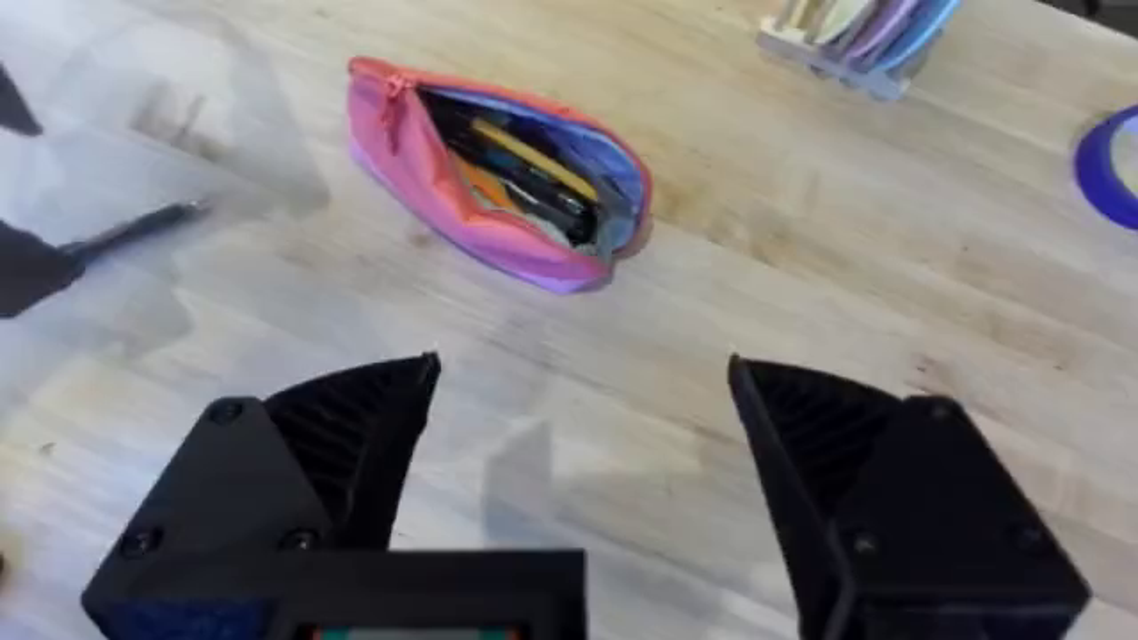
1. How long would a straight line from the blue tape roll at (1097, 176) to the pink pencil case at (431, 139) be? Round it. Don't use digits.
Fifty centimetres
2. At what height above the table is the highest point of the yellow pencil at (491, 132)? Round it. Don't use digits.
Five centimetres
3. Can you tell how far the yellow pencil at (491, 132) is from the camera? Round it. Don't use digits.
Forty-five centimetres
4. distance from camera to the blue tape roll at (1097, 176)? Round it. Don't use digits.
Fifty centimetres
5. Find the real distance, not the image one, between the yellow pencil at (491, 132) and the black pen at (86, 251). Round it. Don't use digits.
Thirty centimetres
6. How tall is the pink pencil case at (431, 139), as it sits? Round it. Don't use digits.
Nine centimetres
